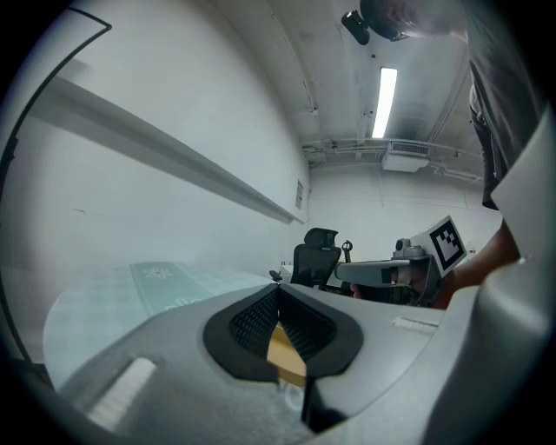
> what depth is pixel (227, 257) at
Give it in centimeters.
122.8 cm
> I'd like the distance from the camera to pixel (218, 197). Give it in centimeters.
110.8 cm
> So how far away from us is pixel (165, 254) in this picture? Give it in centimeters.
70.7 cm
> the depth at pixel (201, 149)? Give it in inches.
29.2 in
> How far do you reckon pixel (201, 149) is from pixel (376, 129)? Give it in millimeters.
2509 mm
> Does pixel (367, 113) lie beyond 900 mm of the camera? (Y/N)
Y
